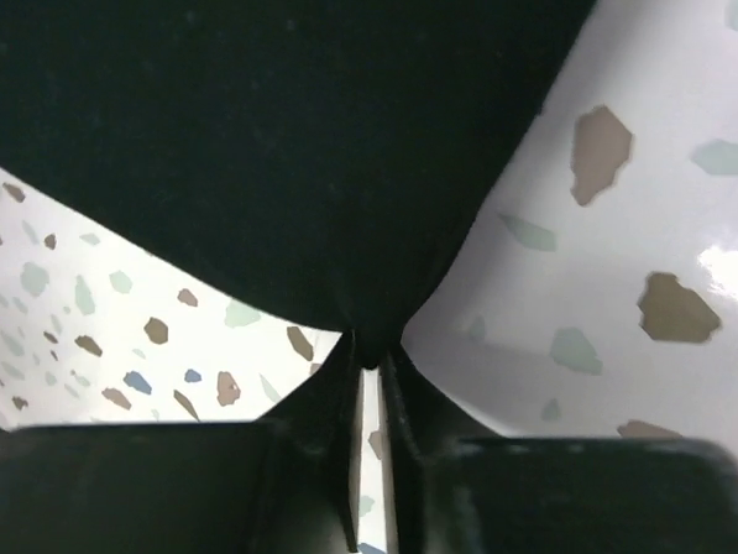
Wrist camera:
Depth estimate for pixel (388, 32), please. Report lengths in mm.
It's roughly 108mm from the lens.
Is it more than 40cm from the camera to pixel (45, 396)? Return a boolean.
false
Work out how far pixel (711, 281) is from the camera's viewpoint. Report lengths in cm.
The camera is 10.4cm from pixel (711, 281).
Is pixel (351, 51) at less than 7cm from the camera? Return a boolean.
false
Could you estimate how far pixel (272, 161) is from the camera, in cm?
Depth: 13.5cm.
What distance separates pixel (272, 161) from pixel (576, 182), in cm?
That's roughly 7.9cm.
